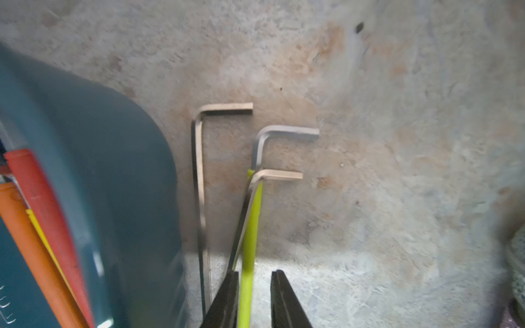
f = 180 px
To be in line with the hex key at (216,110), the fingertips should slide two centimetres left.
Ignoring sideways offset, the hex key at (216,110) is ahead of the fingertips along the approach axis by three centimetres.
